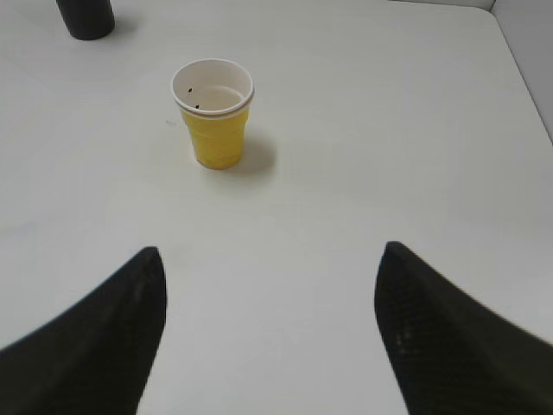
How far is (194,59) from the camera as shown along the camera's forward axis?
19.75 inches

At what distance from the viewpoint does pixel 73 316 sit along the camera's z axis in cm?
8.2

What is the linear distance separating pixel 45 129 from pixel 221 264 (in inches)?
9.32

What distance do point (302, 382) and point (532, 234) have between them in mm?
236

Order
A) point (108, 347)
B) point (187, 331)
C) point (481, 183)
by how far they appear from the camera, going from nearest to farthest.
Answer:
point (108, 347)
point (187, 331)
point (481, 183)

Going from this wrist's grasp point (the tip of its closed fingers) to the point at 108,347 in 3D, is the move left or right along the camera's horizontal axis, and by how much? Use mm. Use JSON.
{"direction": "left", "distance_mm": 31}

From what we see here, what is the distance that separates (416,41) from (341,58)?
10.4cm

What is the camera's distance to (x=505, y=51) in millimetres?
526

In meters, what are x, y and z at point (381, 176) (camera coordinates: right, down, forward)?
(0.098, -0.014, 0.402)

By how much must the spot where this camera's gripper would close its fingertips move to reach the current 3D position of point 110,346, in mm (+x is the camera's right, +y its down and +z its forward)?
(-31, 4, -40)

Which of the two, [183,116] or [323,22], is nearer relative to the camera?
[183,116]

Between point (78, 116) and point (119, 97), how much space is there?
0.047 meters

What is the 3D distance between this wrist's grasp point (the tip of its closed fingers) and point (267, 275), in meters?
0.222

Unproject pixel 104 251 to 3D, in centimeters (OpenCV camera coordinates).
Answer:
(-14.2, 4.9, 34.8)

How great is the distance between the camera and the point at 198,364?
298 mm

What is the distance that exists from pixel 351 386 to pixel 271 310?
76 mm

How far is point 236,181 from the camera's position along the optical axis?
394 mm

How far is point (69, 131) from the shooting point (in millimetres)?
426

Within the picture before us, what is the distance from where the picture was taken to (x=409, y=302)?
9.9 centimetres

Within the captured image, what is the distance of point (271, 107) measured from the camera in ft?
1.494

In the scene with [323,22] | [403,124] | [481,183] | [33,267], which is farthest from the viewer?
[323,22]

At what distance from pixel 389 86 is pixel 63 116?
13.81 inches

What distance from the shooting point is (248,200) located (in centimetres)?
38.2

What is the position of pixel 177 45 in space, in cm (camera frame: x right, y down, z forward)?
(-12.2, -17.7, 51.6)

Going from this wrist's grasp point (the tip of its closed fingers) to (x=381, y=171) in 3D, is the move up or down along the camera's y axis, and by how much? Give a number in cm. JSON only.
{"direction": "up", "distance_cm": 4.5}

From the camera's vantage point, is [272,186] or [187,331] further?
[272,186]

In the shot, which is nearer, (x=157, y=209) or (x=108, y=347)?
(x=108, y=347)
